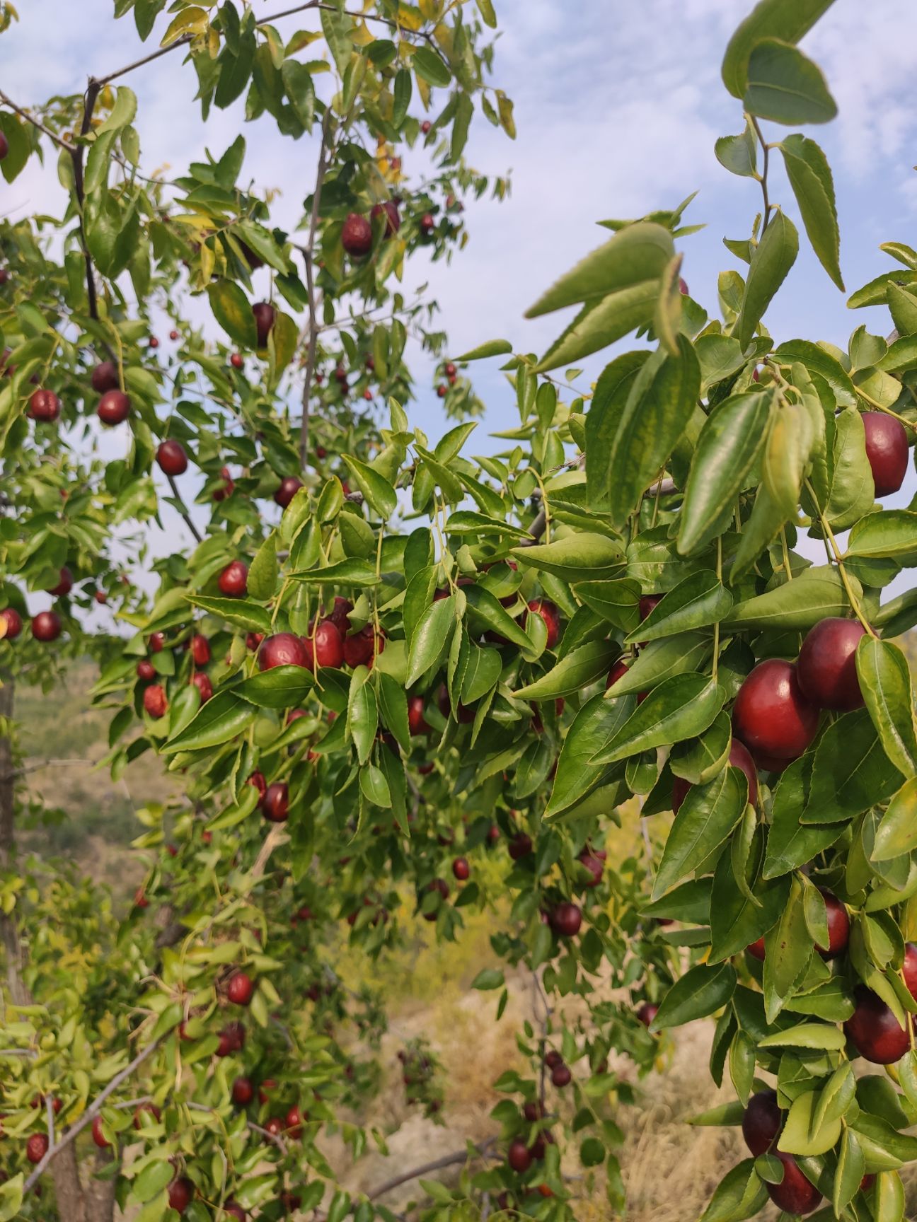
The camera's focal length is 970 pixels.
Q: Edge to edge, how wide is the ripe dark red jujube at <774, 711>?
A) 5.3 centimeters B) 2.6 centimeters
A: B)
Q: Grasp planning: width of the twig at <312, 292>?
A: 0.5 centimeters
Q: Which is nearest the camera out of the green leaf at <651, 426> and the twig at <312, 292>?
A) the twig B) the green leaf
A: B)
